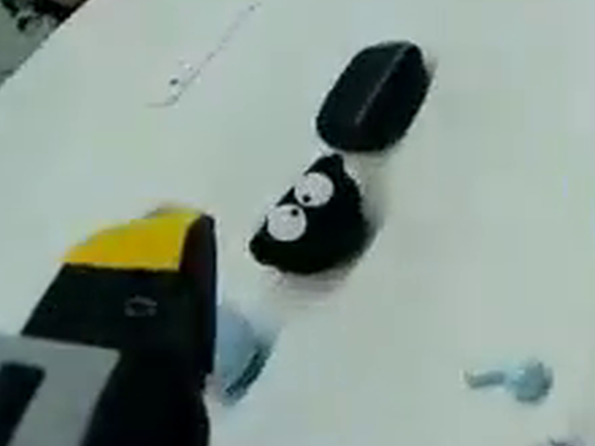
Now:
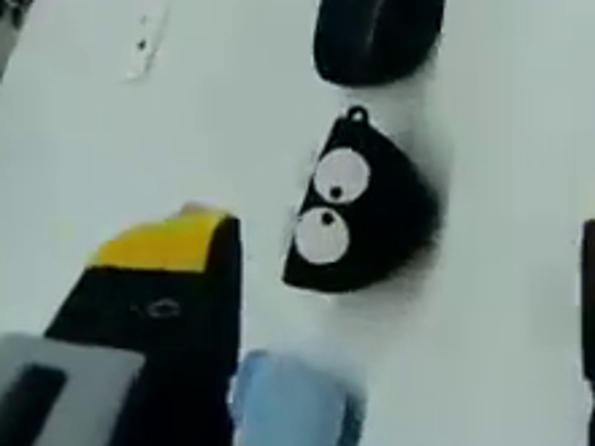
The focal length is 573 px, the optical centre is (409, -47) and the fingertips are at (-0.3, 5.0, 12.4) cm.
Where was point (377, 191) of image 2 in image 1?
[334, 207]
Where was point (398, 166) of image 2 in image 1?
[353, 200]
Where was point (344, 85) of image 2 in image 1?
[331, 144]
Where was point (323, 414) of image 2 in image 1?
[239, 354]
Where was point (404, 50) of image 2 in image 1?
[380, 133]
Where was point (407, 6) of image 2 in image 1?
[390, 107]
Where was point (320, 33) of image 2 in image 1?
[325, 107]
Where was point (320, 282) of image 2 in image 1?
[274, 260]
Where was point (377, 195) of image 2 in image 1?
[333, 210]
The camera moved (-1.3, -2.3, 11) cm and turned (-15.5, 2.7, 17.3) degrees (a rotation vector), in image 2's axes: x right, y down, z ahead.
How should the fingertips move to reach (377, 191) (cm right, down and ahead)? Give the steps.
In image 1: (334, 207)
Lens distortion: too large to triangulate
Estimated depth ≈ 19.6 cm
Right of the camera ≈ -1.1 cm
Down from the camera ≈ 8.7 cm
From the fingertips = (right, down, depth) - fingertips = (-1.1, 8.7, 19.6) - (-0.3, 5.0, 12.4) = (-0.8, 3.7, 7.2) cm
Is that point where the fingertips would close? no
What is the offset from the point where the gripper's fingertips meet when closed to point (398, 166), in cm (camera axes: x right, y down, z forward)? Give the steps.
In image 1: (353, 200)
Lens distortion: too large to triangulate
Estimated depth ≈ 20.6 cm
Right of the camera ≈ -0.4 cm
Down from the camera ≈ 8.0 cm
From the fingertips = (right, down, depth) - fingertips = (-0.4, 8.0, 20.6) - (-0.3, 5.0, 12.4) = (-0.1, 3.0, 8.2) cm
Is that point where the fingertips would close? no
